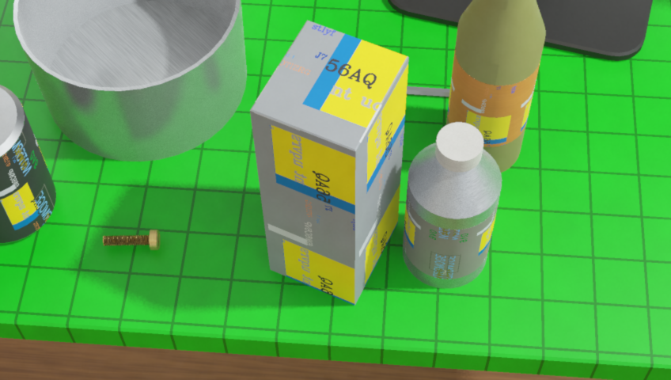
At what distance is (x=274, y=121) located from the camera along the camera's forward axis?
679mm

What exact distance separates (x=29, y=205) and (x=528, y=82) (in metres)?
0.37

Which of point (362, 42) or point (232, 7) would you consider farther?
point (232, 7)

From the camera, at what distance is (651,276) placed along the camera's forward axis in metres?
0.84

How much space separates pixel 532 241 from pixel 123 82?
352 mm

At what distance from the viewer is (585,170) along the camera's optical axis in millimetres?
894

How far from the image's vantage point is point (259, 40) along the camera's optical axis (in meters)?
0.97

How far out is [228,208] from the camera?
88.0cm

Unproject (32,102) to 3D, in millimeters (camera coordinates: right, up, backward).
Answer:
(-245, 71, -935)

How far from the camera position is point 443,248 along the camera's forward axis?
79.1 centimetres

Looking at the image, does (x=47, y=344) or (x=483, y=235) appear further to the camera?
(x=47, y=344)

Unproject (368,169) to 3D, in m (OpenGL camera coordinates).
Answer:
(0.020, 0.012, -0.713)

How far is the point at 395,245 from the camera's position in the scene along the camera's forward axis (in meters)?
0.86

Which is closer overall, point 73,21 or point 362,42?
point 362,42

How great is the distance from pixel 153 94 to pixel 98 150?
0.311 feet

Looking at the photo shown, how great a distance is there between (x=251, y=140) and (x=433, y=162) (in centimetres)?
20.8

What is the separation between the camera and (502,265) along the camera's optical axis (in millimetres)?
851
